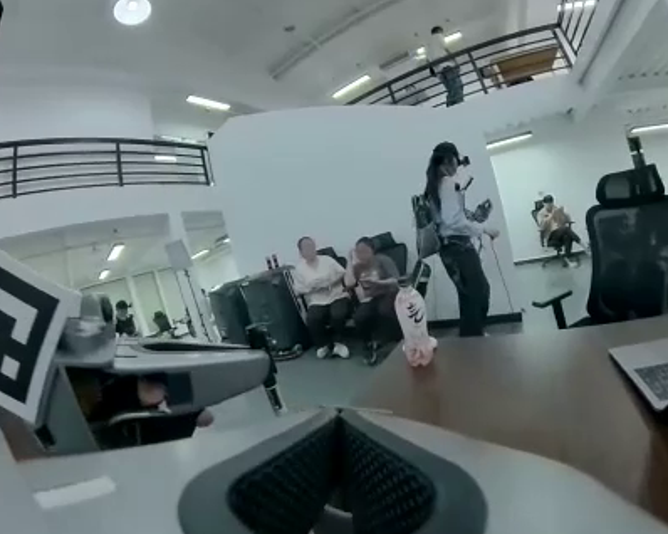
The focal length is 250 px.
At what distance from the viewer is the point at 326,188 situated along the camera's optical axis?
109.84 inches

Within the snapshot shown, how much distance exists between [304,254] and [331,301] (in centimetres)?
60.8

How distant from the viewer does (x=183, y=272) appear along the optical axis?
11.056 feet

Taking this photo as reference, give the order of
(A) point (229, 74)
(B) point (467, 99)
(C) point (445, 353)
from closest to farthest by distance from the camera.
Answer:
1. (C) point (445, 353)
2. (B) point (467, 99)
3. (A) point (229, 74)

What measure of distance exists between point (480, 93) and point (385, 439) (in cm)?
464.5

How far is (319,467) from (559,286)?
389.5cm

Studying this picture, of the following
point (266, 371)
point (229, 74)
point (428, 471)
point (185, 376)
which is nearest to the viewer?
point (428, 471)

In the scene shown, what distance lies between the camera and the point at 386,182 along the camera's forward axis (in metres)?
2.48

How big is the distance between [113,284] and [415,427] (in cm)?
583.4

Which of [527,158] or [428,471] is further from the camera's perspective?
[527,158]

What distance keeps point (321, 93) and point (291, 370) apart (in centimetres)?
674.4

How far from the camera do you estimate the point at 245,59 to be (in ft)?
15.00

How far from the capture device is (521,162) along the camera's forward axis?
3.46 m

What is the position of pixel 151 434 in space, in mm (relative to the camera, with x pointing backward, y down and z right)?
(-117, 98, -112)

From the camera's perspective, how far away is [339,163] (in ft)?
8.79

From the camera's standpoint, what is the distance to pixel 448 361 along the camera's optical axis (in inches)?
20.86

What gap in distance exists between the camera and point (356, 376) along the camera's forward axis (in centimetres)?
204.5

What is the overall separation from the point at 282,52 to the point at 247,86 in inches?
42.42

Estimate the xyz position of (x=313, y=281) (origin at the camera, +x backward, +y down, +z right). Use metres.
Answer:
(-2.698, 0.151, -0.225)

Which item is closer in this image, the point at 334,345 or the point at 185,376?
the point at 185,376

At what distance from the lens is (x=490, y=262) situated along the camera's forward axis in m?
2.13

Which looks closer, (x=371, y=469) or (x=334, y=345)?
(x=371, y=469)

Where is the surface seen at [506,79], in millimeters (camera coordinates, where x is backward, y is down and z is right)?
(-2828, -2814, 2468)
